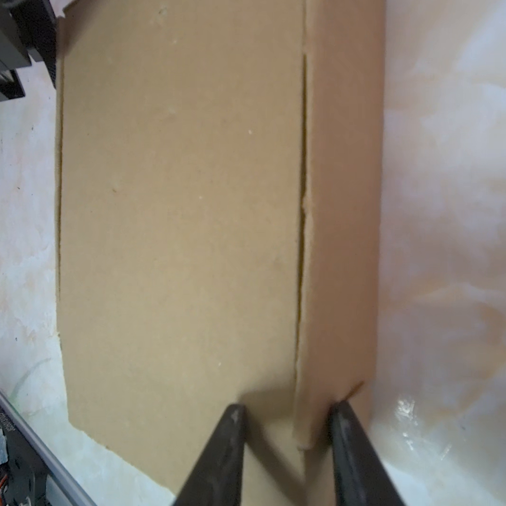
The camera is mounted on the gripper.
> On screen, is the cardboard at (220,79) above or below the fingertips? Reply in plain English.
The cardboard at (220,79) appears above the fingertips in the image.
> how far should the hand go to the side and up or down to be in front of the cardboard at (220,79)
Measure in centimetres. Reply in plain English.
Shift 1.9 centimetres to the left and 8.4 centimetres up.
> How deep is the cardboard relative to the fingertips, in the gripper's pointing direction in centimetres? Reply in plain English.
About 4.7 centimetres.
